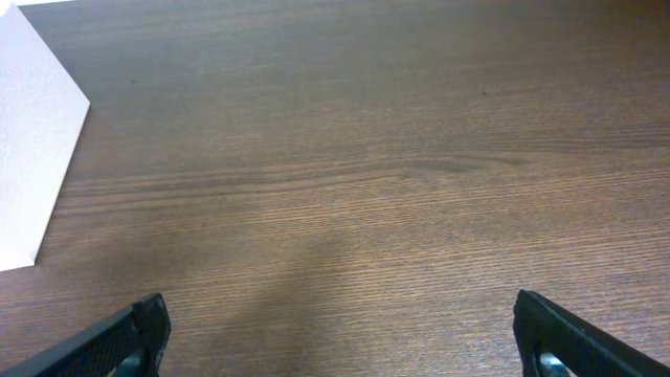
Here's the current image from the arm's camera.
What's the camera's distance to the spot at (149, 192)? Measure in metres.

0.28

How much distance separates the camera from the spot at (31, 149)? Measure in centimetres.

26

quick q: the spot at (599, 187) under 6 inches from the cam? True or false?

False.

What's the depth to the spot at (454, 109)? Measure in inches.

13

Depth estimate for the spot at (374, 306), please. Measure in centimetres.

21

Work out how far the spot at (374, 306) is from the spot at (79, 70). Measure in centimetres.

43

